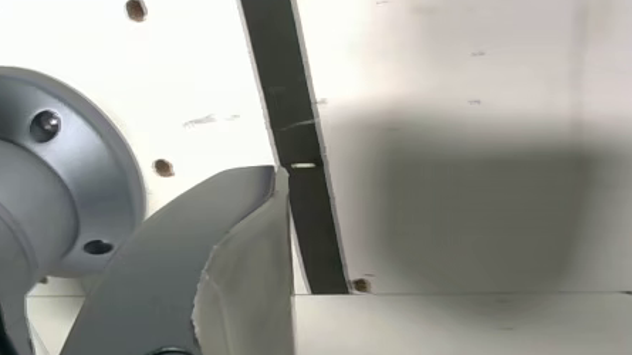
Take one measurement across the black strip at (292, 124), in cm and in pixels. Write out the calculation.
Physical size ~ 1.8 cm
Opposite edges: (270, 129), (315, 120)
Apparent size = sqrt((315 - 270)**2 + (129 - 120)**2) = 46 px
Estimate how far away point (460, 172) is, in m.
0.21
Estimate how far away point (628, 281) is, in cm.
22.5
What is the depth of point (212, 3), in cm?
19.9
